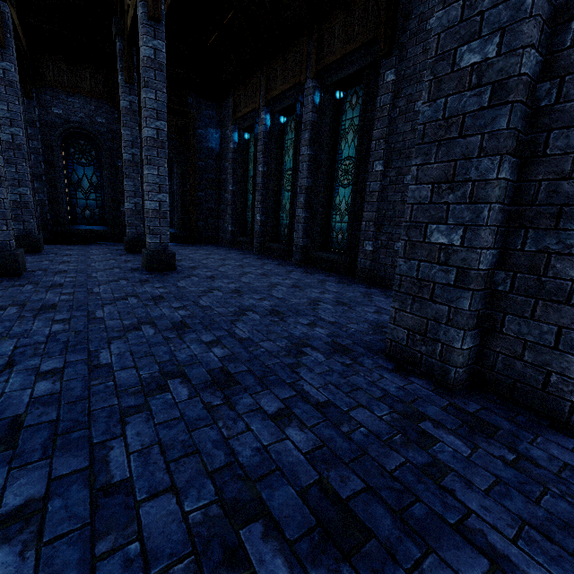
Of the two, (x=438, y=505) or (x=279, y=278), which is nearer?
(x=438, y=505)

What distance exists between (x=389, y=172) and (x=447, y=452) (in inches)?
251

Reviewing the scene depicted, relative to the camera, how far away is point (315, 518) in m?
1.45

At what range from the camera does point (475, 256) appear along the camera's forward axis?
8.15 ft

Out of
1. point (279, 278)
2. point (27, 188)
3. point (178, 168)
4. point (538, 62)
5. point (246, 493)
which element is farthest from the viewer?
point (178, 168)

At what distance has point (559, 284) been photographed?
89.4 inches

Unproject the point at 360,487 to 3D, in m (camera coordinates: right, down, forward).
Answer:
(0.42, 1.15, 1.65)

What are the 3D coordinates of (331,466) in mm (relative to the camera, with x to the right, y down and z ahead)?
(274, 1111, 1772)

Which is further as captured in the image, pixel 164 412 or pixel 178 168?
pixel 178 168

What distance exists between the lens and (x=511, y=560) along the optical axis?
132 cm

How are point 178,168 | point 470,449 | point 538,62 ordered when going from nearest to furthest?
point 470,449
point 538,62
point 178,168

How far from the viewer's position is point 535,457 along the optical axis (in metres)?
1.96

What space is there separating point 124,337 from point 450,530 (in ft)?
11.2

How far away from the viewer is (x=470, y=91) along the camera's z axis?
2430 mm

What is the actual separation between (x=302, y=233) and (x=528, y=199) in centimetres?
758

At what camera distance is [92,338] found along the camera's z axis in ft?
10.8

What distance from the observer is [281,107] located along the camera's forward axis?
10383 millimetres

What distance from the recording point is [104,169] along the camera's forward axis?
12.5 m

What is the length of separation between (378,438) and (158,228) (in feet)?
22.7

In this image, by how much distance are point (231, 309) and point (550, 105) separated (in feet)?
13.9

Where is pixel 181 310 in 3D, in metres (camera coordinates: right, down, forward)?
(-1.64, 0.37, 4.48)

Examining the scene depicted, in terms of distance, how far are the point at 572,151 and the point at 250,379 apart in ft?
10.4

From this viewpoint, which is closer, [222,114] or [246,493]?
[246,493]
